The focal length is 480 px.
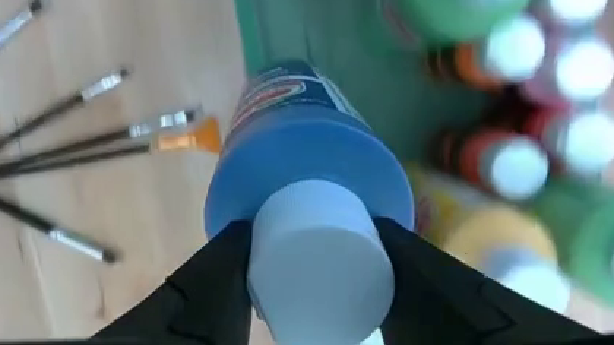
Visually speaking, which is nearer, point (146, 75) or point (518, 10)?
point (518, 10)

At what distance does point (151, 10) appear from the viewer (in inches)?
12.28

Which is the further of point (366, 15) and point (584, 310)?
point (584, 310)

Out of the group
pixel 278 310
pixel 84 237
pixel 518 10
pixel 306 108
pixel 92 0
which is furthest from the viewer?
pixel 84 237

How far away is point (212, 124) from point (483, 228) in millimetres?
197

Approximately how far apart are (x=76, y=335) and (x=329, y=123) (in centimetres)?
33.4

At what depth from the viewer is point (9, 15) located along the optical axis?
0.308 metres

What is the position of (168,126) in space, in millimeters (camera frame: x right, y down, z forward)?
(-97, -32, 326)

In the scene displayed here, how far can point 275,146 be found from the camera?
0.350ft

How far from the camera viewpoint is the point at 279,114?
118mm

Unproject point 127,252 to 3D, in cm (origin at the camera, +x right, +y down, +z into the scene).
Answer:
(-13.2, 5.8, 34.2)

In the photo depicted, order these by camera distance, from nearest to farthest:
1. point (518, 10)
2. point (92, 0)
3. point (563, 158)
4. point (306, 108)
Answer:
point (306, 108) < point (518, 10) < point (563, 158) < point (92, 0)

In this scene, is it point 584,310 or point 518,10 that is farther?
point 584,310

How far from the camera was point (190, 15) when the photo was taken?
1.028ft

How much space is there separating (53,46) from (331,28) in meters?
0.191

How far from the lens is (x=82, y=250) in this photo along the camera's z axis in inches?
13.38

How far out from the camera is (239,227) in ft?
0.322

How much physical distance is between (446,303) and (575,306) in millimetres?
346

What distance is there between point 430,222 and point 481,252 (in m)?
0.035

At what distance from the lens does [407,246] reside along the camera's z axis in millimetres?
90

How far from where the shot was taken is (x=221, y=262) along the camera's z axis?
0.262ft

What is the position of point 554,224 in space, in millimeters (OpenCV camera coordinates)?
(110, 23, 218)

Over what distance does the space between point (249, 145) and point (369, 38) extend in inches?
9.28
